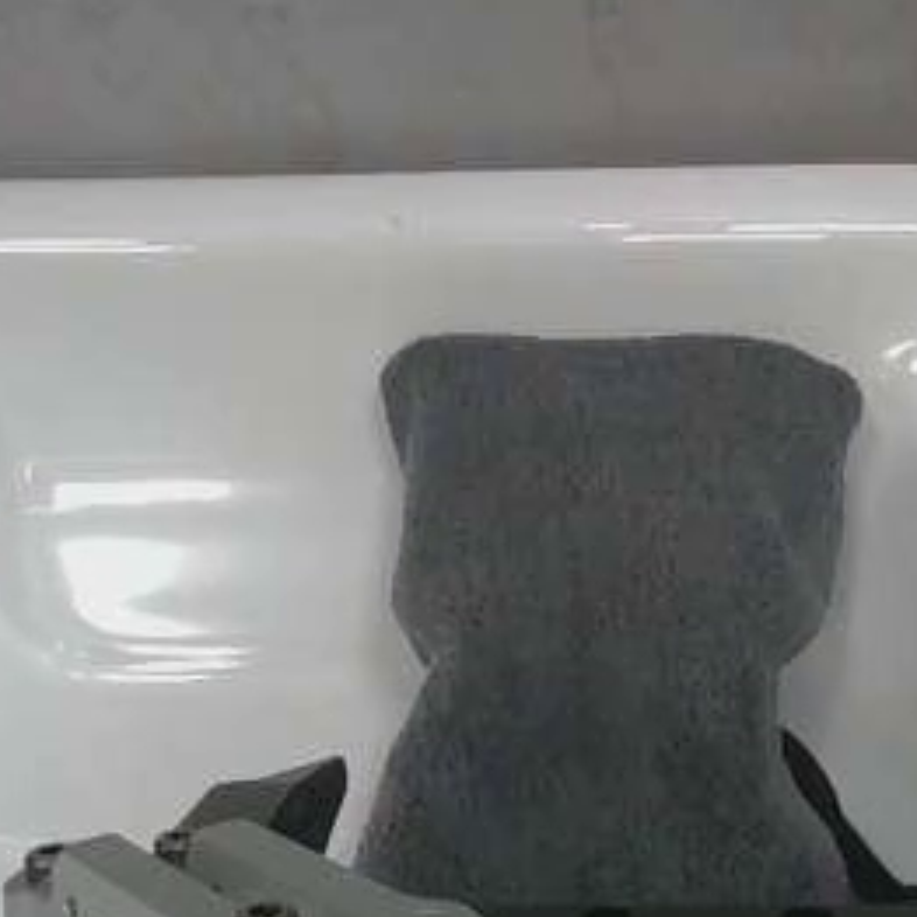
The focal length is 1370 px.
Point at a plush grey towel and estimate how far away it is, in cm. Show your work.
Position in the image: (617, 547)
Opposite edges: (395, 614), (818, 624)
Size in pixels = √((818 - 395)² + (624 - 614)²) = 423 px
Real size ≈ 8.0 cm
Depth = focal length · real size / size in pixels = 1370 · 8.0 / 423 = 25.9 cm
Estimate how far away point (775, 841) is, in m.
0.237
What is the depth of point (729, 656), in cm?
25.1
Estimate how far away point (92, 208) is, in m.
0.287
